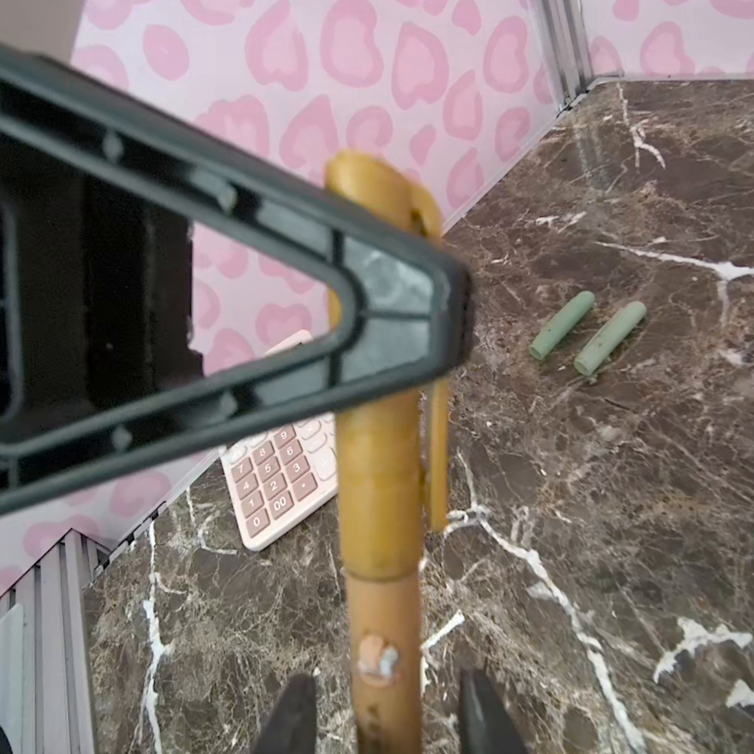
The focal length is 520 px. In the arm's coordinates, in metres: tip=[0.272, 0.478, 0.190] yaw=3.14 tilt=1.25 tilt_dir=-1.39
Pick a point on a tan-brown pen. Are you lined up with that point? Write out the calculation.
Tan-brown pen: at (380, 467)
Going straight down, the gripper lands at: (408, 665)
Offset right in the image ≈ 0.014 m (measured parallel to the ground, though from here the point appears left of the landing spot)
Offset up in the image ≈ 0.014 m
Image right, in the arm's axes = (cos(yaw), sin(yaw)) = (cos(3.14), sin(3.14)) = (-1.000, 0.002)
Image up, in the arm's axes = (-sin(yaw), cos(yaw)) = (-0.002, -1.000)
Move = offset right * image right + offset up * image up = 0.014 * (-1.000, 0.002) + 0.014 * (-0.002, -1.000) = (-0.014, -0.014) m
Goal = tip + move = (0.272, 0.478) + (-0.014, -0.014) = (0.258, 0.464) m
Length of the move = sqrt((-0.014)^2 + (-0.014)^2) = 0.01980 m
Lined up (within 0.02 m)? 0.01980 < 0.02, so yes
